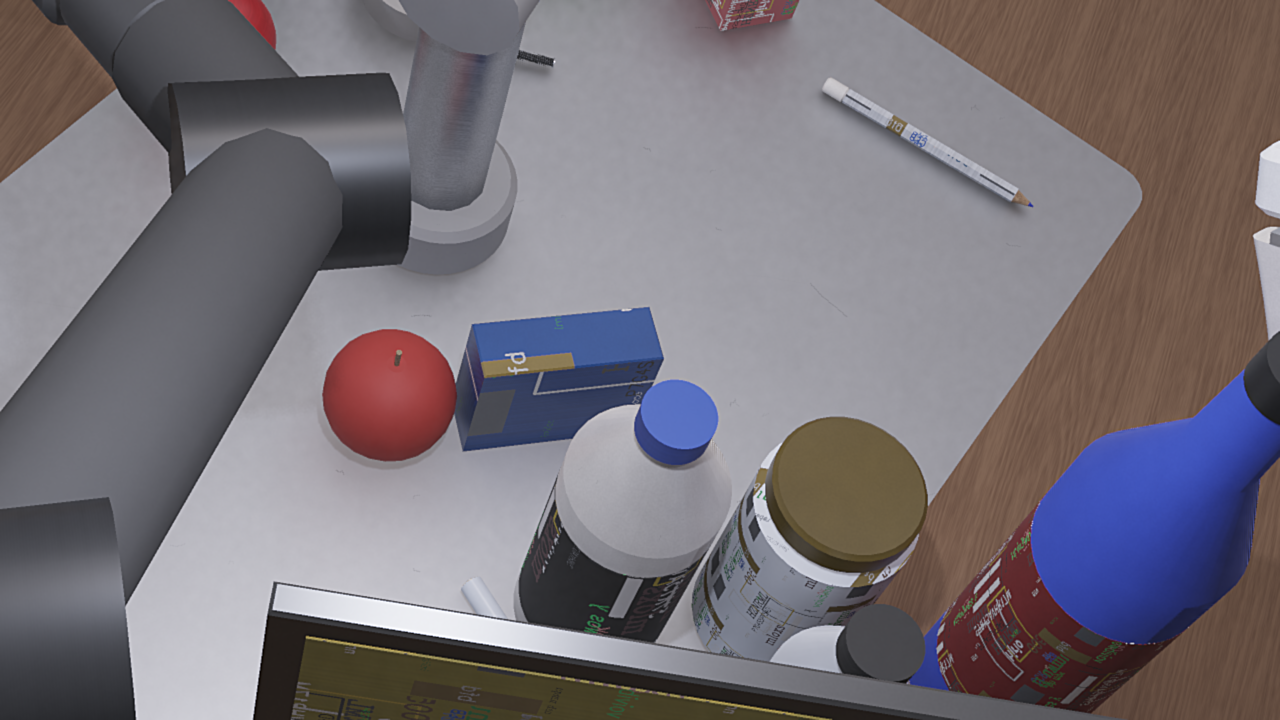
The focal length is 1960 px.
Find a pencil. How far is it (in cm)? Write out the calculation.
Position in the image: (924, 142)
Endpoints: (825, 83), (1033, 206)
Apparent size = sqrt((1033 - 825)**2 + (206 - 83)**2) = 242 px
Real size ~ 13.1 cm
Depth = focal length * real size / apparent size = 1960 * 13.1 / 242 = 106.1 cm
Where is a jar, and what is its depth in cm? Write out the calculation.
Position in the image: (811, 538)
Endpoints: (737, 506), (883, 590)
Apparent size = sqrt((883 - 737)**2 + (590 - 506)**2) = 168 px
Real size ~ 7.0 cm
Depth = focal length * real size / apparent size = 1960 * 7.0 / 168 = 81.7 cm
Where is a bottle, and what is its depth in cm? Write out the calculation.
Position in the image: (628, 517)
Endpoints: (555, 482), (711, 543)
Apparent size = sqrt((711 - 555)**2 + (543 - 482)**2) = 168 px
Real size ~ 6.6 cm
Depth = focal length * real size / apparent size = 1960 * 6.6 / 168 = 77.0 cm
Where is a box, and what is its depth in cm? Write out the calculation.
Position in the image: (552, 375)
Endpoints: (456, 389), (660, 366)
Apparent size = sqrt((660 - 456)**2 + (389 - 366)**2) = 205 px
Real size ~ 9.4 cm
Depth = focal length * real size / apparent size = 1960 * 9.4 / 205 = 89.9 cm
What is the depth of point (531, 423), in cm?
90.7
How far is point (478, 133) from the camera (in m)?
0.89
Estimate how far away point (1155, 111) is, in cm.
112.6
